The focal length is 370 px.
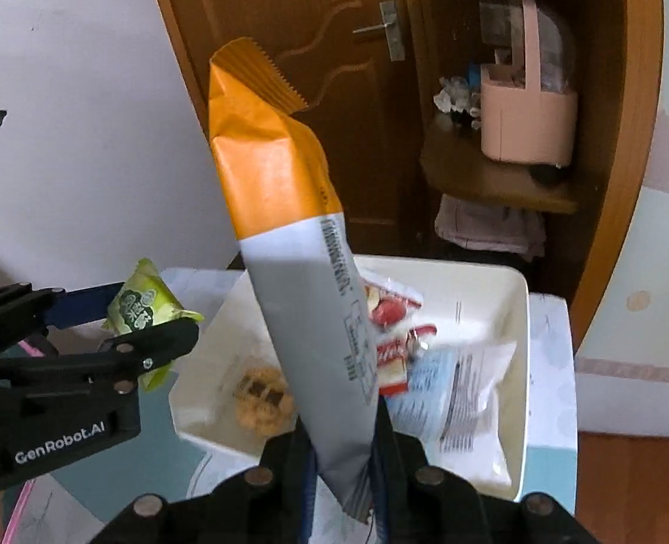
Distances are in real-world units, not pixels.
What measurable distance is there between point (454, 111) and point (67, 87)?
3.566 ft

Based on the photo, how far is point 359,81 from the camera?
1.038 meters

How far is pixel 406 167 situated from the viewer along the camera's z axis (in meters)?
1.205

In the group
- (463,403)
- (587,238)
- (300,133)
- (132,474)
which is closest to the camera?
(300,133)

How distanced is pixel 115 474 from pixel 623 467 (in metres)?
1.223

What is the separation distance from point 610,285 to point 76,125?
137.3 cm

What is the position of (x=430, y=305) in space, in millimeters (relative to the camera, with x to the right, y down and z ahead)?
(112, 38, 413)

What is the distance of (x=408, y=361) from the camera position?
0.326 metres

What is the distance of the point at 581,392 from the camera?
706 mm

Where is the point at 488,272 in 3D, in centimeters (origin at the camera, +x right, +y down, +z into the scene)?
(16.0, -0.3, 35.5)

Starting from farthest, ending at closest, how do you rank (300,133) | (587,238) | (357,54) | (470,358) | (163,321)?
(357,54)
(587,238)
(470,358)
(163,321)
(300,133)

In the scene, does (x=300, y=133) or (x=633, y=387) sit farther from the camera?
(x=633, y=387)

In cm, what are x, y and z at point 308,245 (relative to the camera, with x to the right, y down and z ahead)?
(-0.5, -0.5, 7.5)

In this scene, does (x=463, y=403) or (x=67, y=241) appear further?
(x=67, y=241)

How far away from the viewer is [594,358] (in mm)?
616

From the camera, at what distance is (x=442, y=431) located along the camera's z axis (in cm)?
25.0

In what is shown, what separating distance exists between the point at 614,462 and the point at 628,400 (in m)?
0.248

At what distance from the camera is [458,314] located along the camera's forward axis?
406mm

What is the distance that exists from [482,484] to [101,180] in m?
1.215

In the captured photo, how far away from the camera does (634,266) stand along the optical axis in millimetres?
449

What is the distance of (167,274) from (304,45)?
0.853m

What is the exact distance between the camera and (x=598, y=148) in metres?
0.404

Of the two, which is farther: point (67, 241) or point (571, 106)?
point (67, 241)
